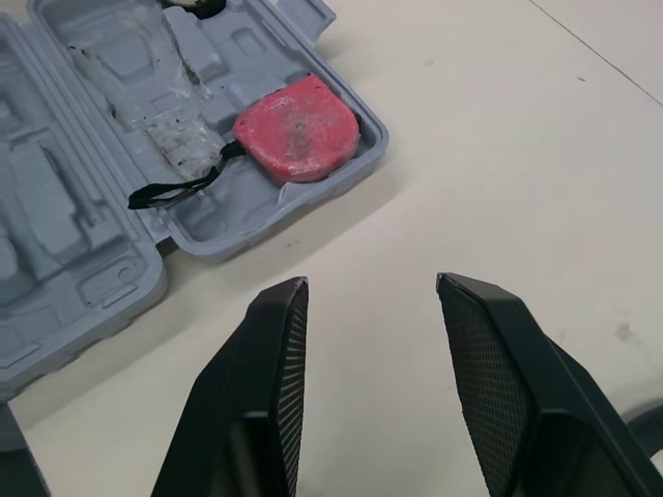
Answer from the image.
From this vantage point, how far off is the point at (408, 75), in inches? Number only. 10.1
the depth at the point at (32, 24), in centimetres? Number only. 22.5
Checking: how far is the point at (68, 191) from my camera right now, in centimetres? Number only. 18.9
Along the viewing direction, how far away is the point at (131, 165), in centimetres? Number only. 19.6
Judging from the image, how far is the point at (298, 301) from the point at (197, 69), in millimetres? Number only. 194
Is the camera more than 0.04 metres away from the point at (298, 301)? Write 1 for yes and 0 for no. 1
